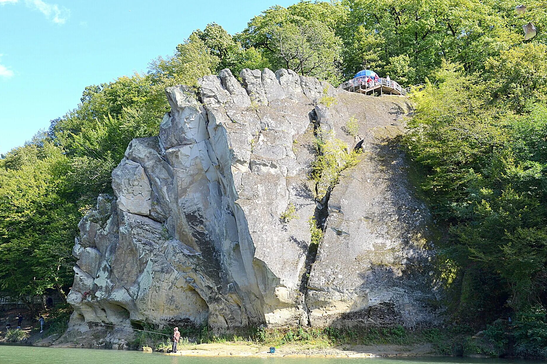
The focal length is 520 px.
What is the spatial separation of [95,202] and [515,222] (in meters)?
26.7

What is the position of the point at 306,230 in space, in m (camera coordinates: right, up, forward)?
(1.59, -2.30, 24.70)

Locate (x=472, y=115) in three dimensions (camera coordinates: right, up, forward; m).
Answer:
(10.25, 3.45, 26.68)

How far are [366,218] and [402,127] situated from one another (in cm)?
846

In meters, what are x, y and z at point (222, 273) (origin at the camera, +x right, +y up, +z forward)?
(-2.55, -4.54, 25.70)

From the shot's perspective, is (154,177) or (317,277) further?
(154,177)

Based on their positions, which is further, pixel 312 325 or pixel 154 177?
pixel 154 177

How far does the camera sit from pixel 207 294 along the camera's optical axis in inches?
1010

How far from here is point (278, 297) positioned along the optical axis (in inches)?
901

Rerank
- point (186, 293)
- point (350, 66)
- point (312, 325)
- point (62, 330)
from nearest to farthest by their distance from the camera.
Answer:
point (312, 325)
point (186, 293)
point (62, 330)
point (350, 66)

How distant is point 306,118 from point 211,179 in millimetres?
6207

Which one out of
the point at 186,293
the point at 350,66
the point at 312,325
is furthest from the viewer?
the point at 350,66

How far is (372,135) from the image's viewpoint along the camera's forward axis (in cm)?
2959

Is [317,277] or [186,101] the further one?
[186,101]

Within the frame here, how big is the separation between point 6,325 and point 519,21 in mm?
43873

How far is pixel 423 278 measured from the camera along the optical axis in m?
23.7

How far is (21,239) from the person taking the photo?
35.5 meters

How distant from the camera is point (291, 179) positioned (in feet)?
85.8

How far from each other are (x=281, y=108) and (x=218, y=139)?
4148 mm

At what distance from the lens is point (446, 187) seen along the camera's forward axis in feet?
86.9

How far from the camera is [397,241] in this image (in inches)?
967

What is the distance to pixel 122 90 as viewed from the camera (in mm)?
46066

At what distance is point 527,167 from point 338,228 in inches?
341
